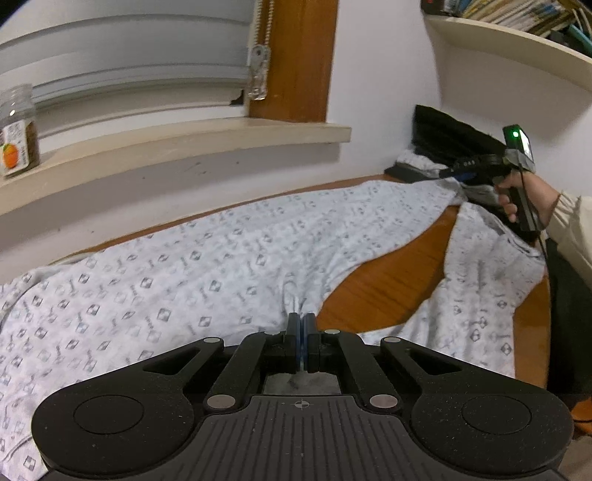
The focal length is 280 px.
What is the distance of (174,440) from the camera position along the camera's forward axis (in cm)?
4.1

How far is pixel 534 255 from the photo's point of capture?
337 mm

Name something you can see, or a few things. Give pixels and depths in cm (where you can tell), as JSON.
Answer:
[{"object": "garment", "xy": [222, 266], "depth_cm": 24.1}, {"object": "jar", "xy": [17, 130]}, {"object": "windowsill", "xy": [178, 148], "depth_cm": 25.2}]

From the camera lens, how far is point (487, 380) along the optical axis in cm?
5.8

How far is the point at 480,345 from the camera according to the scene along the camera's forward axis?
0.544ft

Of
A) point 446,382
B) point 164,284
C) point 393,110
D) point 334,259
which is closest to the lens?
point 446,382

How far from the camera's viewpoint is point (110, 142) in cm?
22.7

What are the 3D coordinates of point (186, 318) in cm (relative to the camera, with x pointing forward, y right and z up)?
(18.7, -8.8, -5.3)

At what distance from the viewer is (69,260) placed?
0.671 feet

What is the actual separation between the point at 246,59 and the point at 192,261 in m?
0.336

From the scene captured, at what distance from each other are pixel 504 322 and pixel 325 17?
1.500 feet

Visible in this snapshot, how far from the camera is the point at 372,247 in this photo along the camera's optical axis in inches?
12.31

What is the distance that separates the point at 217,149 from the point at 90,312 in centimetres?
21.6

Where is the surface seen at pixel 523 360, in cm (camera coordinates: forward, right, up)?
(17.2, 19.6, -10.2)

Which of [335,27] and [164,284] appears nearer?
[164,284]

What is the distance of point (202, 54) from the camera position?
307mm

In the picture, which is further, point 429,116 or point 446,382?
point 429,116

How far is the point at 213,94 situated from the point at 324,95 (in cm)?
17.7
